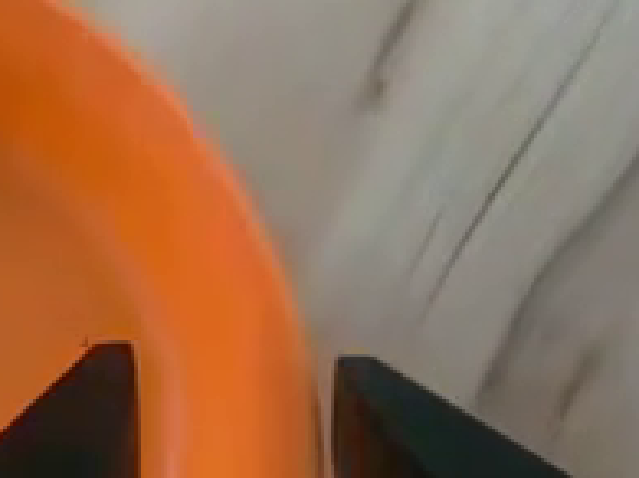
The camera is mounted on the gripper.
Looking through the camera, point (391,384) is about 3.9 inches away.
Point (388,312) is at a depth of 6.3 inches.
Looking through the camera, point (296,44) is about 6.3 inches away.
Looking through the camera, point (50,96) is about 5.2 inches away.
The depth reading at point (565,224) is 6.4 inches.
